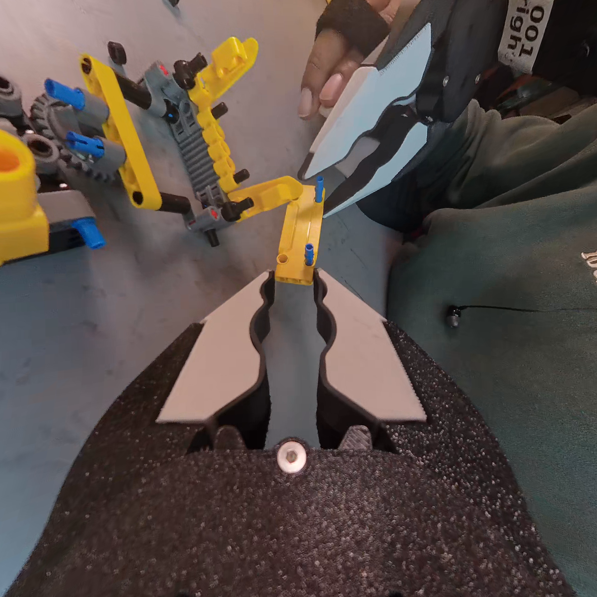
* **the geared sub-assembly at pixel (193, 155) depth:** 12.9 centimeters
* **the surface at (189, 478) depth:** 4.9 centimeters
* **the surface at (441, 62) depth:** 15.3 centimeters
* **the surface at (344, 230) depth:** 24.3 centimeters
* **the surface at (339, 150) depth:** 14.6 centimeters
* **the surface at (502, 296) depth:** 22.3 centimeters
